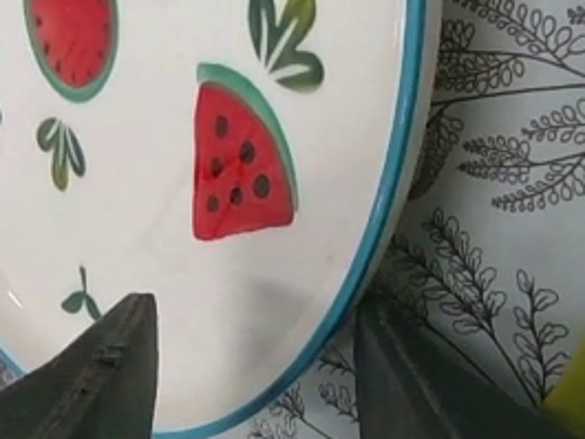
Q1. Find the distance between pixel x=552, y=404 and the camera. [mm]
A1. 110 millimetres

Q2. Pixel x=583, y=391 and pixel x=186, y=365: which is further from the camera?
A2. Pixel x=186, y=365

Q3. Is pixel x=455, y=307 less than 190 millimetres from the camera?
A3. Yes

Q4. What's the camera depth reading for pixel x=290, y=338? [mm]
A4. 168 millimetres

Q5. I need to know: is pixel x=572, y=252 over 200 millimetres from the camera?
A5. No

